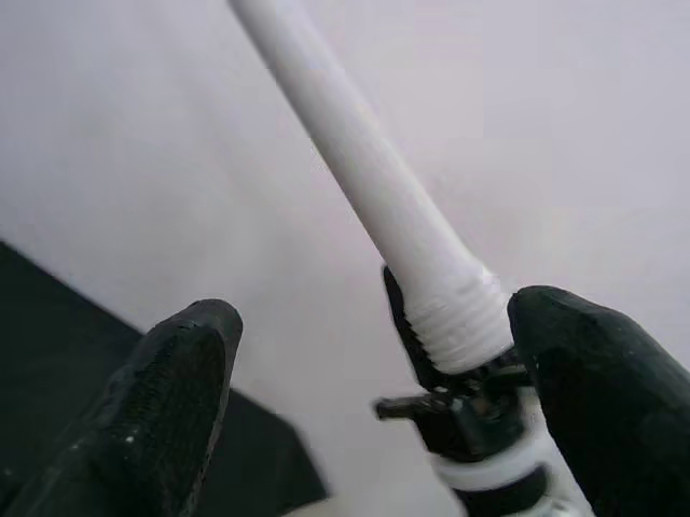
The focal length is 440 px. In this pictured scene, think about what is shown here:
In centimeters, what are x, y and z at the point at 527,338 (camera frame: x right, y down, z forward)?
(3.6, 1.7, 9.0)

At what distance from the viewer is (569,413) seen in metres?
0.07

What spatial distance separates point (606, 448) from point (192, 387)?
0.214 ft

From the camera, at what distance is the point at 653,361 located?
0.213 ft

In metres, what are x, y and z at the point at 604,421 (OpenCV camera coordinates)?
(0.039, 0.025, 0.067)

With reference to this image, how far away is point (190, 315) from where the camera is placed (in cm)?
8.5

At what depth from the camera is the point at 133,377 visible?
0.07m

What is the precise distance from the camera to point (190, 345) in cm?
7.5

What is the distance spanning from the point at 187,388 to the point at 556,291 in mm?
72

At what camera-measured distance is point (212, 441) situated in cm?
8.1

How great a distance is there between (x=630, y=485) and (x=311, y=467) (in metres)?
0.57

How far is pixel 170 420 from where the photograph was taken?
0.06 metres

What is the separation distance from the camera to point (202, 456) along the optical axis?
0.07 metres

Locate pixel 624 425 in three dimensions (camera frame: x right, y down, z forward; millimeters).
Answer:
(40, 25, 63)

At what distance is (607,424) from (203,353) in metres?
0.07

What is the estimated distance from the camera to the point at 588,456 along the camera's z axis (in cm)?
7.0

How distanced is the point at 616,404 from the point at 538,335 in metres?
0.02
